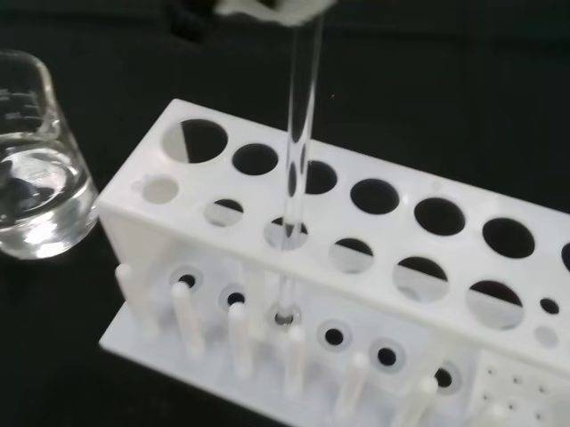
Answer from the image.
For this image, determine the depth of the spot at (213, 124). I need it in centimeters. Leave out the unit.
27
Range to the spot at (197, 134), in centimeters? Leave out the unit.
37
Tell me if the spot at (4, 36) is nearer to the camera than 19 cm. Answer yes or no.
No
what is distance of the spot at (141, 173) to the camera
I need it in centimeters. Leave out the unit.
24
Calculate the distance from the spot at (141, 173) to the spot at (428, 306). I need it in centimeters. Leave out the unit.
13
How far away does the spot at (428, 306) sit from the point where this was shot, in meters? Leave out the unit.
0.21
